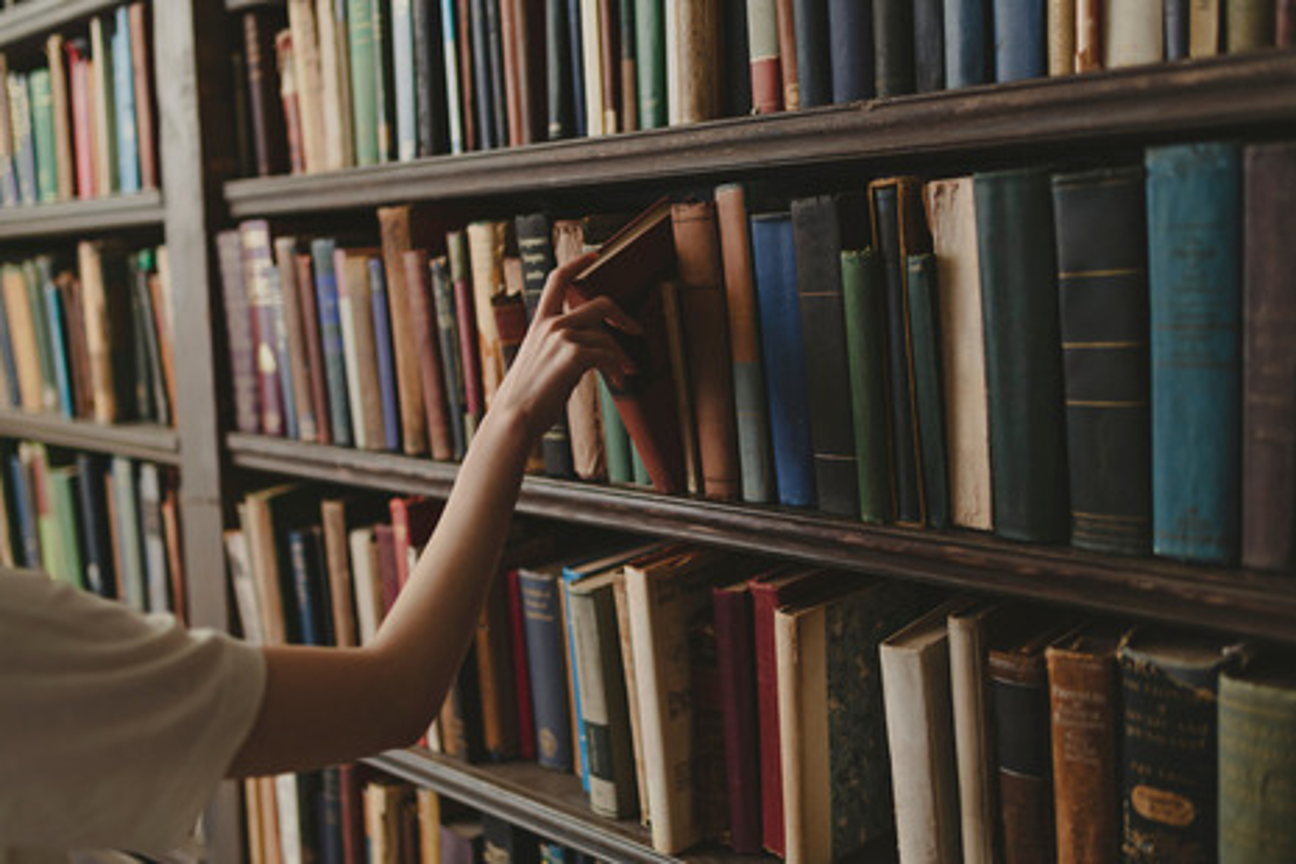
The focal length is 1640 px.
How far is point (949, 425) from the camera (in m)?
1.032
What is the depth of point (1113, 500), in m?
0.962
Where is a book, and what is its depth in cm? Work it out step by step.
Pixel: (1197, 349)
Edges: (1197, 149), (1197, 556)
Apparent span = 556 - 149 = 407 px
Physical span ≈ 22.7 cm
Depth = focal length × physical span / apparent span = 1640 × 22.7 / 407 = 91.5 cm
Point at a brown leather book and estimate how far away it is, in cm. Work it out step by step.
Pixel: (709, 344)
Edges: (692, 202), (726, 500)
Apparent span = √((726 - 692)² + (500 - 202)²) = 300 px
Physical span ≈ 20.5 cm
Depth = focal length × physical span / apparent span = 1640 × 20.5 / 300 = 112.1 cm
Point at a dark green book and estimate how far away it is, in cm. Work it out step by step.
Pixel: (1024, 355)
Edges: (1013, 171), (1035, 542)
Apparent span = √((1035 - 1013)² + (542 - 171)²) = 372 px
Physical span ≈ 22.2 cm
Depth = focal length × physical span / apparent span = 1640 × 22.2 / 372 = 97.9 cm
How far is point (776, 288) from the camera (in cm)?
108.6
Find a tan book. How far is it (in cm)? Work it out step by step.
Pixel: (962, 349)
Edges: (951, 179), (974, 528)
Apparent span = √((974 - 951)² + (528 - 179)²) = 350 px
Physical span ≈ 21.6 cm
Depth = focal length × physical span / apparent span = 1640 × 21.6 / 350 = 101.2 cm
